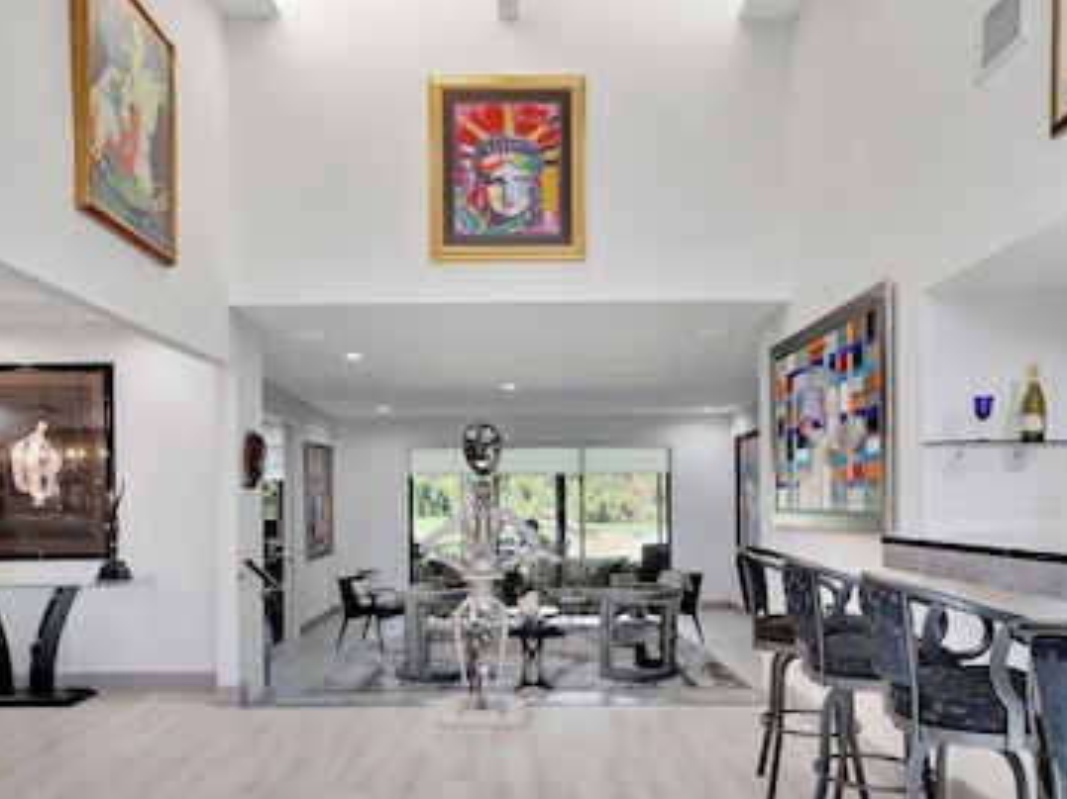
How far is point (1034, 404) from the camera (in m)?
3.18
